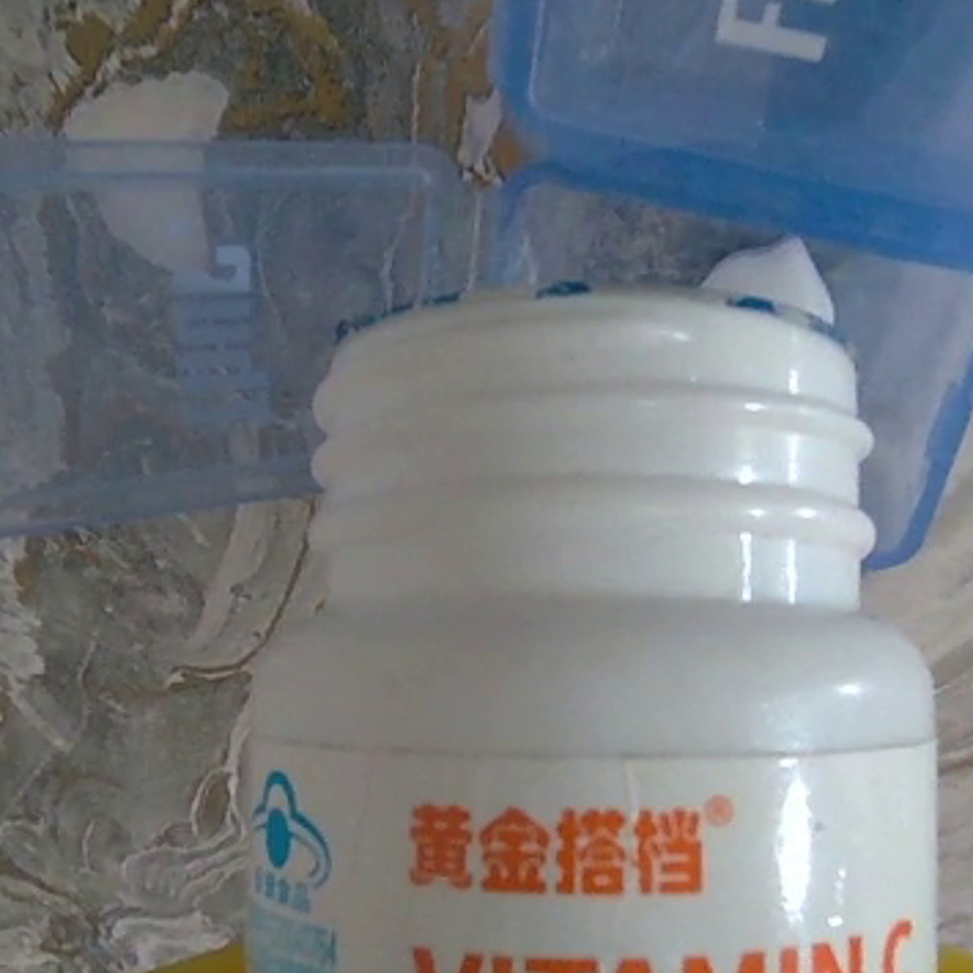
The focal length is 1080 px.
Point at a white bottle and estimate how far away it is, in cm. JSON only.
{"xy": [593, 757], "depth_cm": 5.7}
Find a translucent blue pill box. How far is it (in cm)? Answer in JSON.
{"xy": [878, 94], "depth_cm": 8.9}
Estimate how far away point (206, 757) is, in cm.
15.8
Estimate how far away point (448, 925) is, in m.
0.06
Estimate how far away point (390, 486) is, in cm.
6.6
